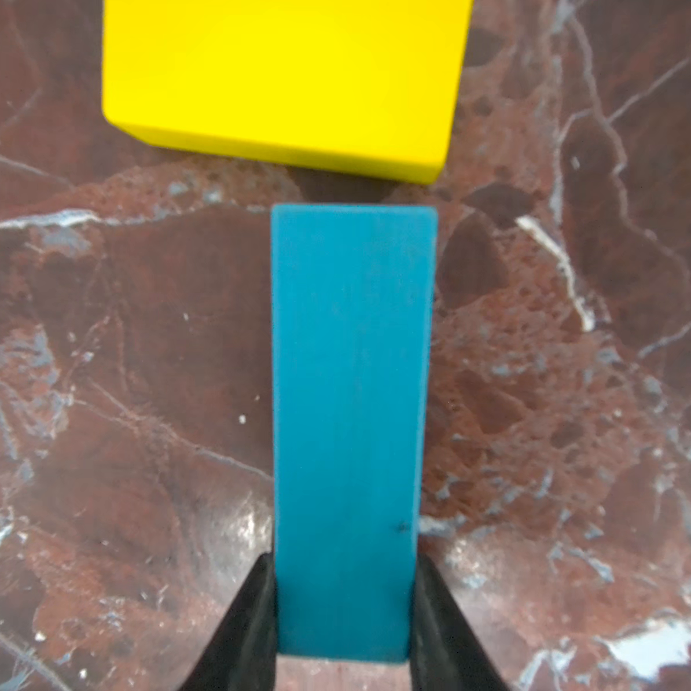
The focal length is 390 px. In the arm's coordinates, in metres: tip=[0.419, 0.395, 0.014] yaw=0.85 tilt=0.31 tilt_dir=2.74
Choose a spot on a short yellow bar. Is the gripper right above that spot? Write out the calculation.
Short yellow bar: at (283, 80)
Going straight down, the gripper lands at: (344, 566)
Gap right in the picture ≈ -0.009 m
Gap up in the picture ≈ 0.096 m
Picture right, in the arm's axes = (cos(yaw), sin(yaw)) = (cos(0.85), sin(0.85)) = (0.660, 0.751)
Picture up, in the arm's axes = (-sin(yaw), cos(yaw)) = (-0.751, 0.660)
Move = gap right · picture right + gap up · picture up = -0.009 · (0.660, 0.751) + 0.096 · (-0.751, 0.660) = (-0.078, 0.057) m
Goal = tip + move = (0.419, 0.395) + (-0.078, 0.057) = (0.341, 0.452) m
Length of the move = √((-0.078)² + 0.057²) = 0.097 m
Lined up (within 0.02 m)? 0.097 ≥ 0.02, so no
